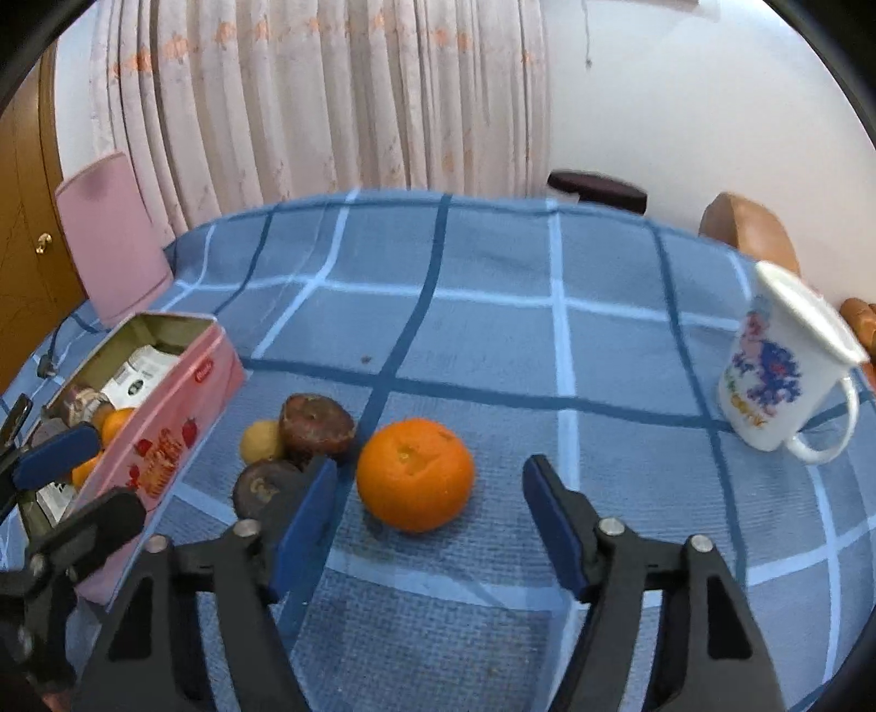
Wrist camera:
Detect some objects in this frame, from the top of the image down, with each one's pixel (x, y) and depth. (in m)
- brown chair: [591, 187], 1.435 m
- dark brown round fruit: [311, 425], 0.144 m
- small yellow fruit: [261, 440], 0.142 m
- pink rectangular tin: [147, 455], 0.128 m
- orange fruit: [414, 475], 0.117 m
- dark brown round fruit: [260, 481], 0.124 m

